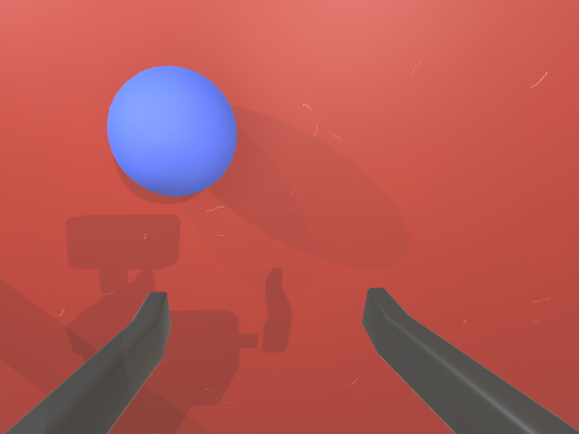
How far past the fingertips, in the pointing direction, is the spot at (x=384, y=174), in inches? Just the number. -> 3.9
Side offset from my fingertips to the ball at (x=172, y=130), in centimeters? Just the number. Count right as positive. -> -4.0
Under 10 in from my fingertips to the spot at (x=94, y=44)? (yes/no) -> yes
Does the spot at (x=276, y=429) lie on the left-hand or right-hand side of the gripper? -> right
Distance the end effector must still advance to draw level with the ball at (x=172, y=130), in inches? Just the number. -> 1.6
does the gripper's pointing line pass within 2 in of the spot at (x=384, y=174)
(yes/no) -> no
